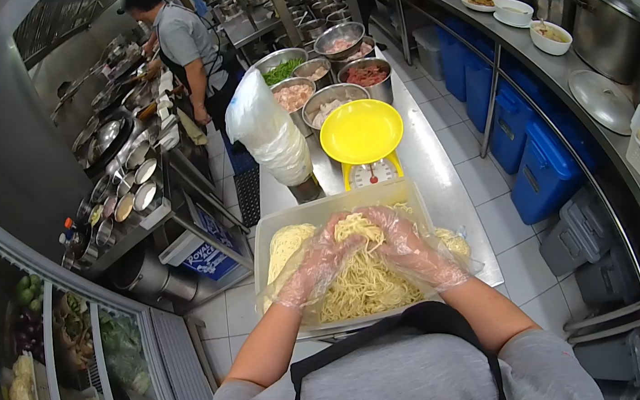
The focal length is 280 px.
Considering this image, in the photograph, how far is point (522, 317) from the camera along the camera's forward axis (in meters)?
0.28

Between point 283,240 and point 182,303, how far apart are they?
57.43 inches

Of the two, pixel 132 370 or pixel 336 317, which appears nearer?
pixel 336 317

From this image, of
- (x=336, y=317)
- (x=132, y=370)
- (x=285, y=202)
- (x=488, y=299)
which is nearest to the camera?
(x=488, y=299)

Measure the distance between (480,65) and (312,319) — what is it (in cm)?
142.9

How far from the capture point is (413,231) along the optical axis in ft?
1.31

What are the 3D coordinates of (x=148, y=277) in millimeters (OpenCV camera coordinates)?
(-852, 395, 1167)

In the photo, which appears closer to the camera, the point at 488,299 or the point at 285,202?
the point at 488,299

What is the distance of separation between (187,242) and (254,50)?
1.58 meters

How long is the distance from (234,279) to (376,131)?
1339mm

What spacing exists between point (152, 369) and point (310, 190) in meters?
1.11

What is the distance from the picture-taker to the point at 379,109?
20.04 inches

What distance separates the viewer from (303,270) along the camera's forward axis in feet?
1.33

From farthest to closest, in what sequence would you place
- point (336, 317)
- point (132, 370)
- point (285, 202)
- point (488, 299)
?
1. point (132, 370)
2. point (285, 202)
3. point (336, 317)
4. point (488, 299)

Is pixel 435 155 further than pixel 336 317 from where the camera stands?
Yes

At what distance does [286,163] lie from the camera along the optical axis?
0.53 m

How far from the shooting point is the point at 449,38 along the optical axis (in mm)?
1340

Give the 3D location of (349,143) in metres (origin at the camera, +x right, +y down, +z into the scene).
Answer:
(0.058, -0.110, 0.531)

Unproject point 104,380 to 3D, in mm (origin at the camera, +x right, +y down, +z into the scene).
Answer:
(-812, 692, 647)

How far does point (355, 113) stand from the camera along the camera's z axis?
52.1cm

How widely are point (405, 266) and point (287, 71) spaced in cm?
90.5

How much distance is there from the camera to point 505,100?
40.05 inches

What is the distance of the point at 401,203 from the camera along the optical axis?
59.0 cm
